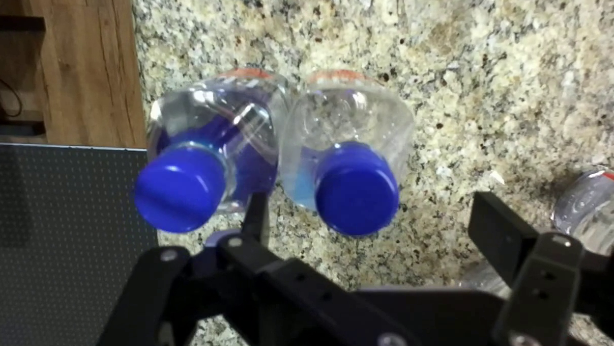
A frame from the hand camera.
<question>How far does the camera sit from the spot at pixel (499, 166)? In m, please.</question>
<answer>I'd estimate 0.314 m.</answer>
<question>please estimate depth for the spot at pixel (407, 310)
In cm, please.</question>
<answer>The spot at pixel (407, 310) sits about 9.0 cm away.</answer>
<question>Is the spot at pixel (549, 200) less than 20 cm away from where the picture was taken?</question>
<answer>no</answer>
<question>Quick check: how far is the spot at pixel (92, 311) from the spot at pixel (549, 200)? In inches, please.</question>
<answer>Roughly 65.5 in in a straight line.</answer>
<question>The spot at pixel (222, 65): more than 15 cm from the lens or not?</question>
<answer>yes</answer>
